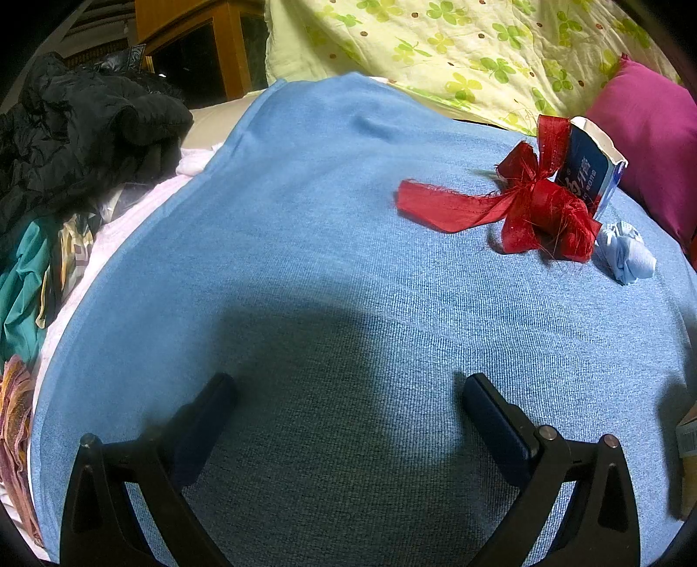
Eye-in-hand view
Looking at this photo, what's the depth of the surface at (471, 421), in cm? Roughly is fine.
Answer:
That's 9 centimetres.
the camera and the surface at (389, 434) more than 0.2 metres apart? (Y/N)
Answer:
N.
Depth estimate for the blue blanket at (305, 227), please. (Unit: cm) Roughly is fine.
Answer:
Estimated at 18 centimetres.
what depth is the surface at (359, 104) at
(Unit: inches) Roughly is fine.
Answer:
14 inches from the camera.
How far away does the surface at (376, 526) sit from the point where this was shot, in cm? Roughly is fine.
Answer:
Maybe 7 centimetres.
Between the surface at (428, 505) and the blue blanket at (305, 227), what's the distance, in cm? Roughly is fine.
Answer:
Around 17 centimetres, point to point.
